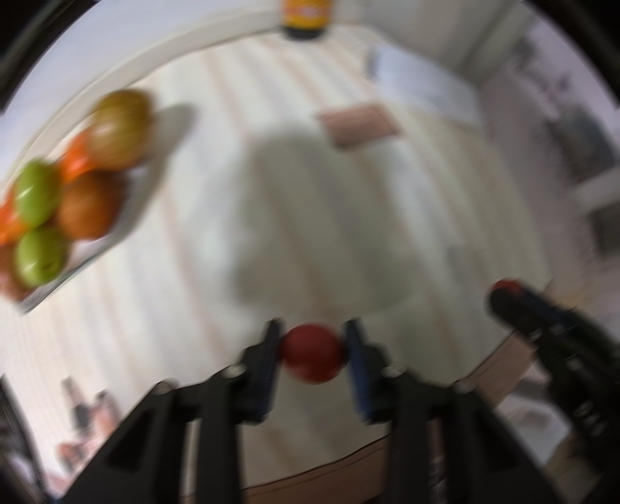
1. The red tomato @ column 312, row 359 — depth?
Estimated at 0.105 meters.
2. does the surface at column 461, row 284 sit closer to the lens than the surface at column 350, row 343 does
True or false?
False
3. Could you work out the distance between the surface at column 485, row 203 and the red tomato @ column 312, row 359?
Close to 0.241 meters.
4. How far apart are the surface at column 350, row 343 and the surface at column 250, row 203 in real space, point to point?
Roughly 0.133 meters.
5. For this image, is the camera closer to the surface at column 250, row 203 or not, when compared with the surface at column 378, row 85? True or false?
True
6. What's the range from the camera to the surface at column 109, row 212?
Estimated at 0.138 meters.
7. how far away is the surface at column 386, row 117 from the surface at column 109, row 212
Close to 0.275 meters.
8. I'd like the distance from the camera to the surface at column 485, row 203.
The depth is 0.204 meters.
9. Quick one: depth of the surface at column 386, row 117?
Approximately 0.207 meters.
